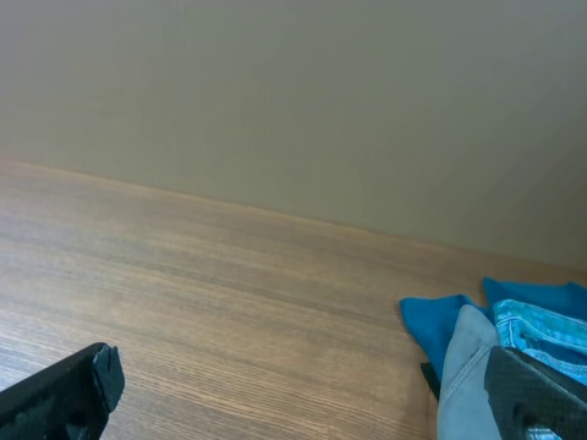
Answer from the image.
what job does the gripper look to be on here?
handling clothes or fabric
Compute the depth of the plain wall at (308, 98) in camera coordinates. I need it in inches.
21.9in.
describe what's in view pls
A wood-look surface against a plain greyish wall, with some blue and grey fabric at the lower right and dark gripper fingers at the bottom corners.
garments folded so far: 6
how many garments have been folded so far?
6 garments have been folded so far.
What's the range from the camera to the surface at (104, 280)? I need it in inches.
17.1in.
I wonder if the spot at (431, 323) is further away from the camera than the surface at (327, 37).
No.
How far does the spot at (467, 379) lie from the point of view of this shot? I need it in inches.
11.8in.
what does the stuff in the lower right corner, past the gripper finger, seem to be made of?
fabric
